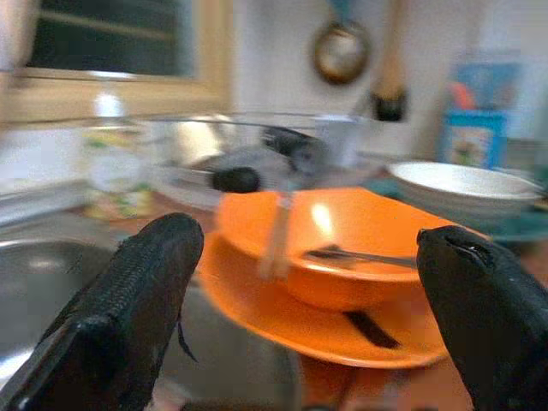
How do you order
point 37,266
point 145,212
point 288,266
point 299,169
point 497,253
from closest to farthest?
point 497,253, point 288,266, point 37,266, point 145,212, point 299,169

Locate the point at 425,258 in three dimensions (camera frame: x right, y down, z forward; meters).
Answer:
(0.040, 0.014, 0.093)

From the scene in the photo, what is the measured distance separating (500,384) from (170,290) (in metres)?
0.069

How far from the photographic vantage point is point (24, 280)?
0.372 meters

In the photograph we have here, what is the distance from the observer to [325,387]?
0.199 metres

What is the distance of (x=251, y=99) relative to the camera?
85.3 cm

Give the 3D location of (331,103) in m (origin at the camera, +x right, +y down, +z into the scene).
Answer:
(0.136, -0.255, 0.854)

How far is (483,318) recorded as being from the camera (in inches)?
2.74

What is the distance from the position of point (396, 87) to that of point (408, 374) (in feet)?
2.138

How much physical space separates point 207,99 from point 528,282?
29.00 inches

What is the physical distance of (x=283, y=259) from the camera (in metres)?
0.188

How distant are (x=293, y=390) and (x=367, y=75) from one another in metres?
0.748

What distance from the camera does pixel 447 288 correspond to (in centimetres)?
8.2

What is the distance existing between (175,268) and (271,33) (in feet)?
2.971

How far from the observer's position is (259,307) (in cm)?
23.5

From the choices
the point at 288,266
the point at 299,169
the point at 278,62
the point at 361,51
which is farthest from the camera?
the point at 278,62

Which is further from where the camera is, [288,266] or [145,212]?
[145,212]

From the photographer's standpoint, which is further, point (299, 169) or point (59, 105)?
point (299, 169)

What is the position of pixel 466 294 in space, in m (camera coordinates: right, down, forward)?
(0.041, 0.019, 0.075)

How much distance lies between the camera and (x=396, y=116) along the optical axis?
30.79 inches

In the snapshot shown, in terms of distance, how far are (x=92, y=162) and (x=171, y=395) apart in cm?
27.6

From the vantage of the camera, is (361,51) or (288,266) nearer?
(288,266)

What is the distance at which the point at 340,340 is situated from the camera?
0.213 metres
